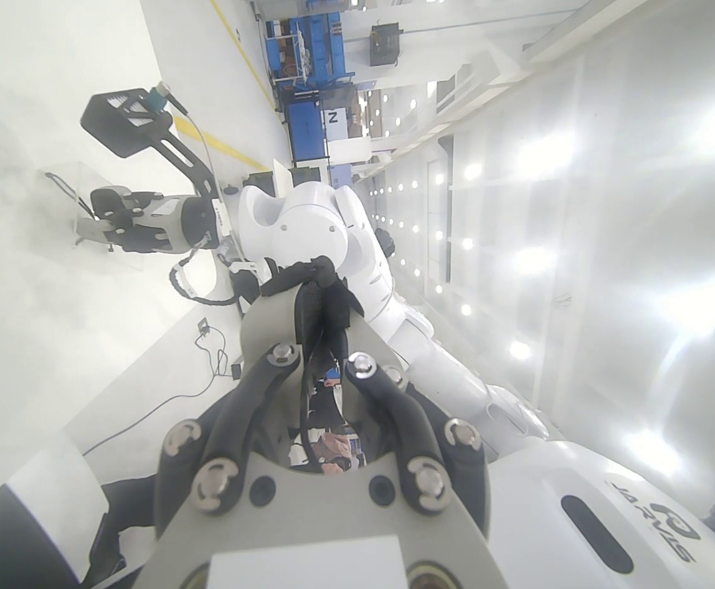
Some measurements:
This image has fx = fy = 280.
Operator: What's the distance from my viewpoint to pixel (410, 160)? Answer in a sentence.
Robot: Pixel (410, 160) appears at a camera distance of 677.2 centimetres.
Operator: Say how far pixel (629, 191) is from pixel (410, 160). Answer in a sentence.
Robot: Pixel (410, 160) lies at a distance from pixel (629, 191) of about 409.4 centimetres.
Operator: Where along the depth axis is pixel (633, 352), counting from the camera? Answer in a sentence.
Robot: Relative to the camera, pixel (633, 352) sits at a depth of 388.9 centimetres.
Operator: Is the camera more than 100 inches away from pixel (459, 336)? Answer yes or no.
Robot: yes
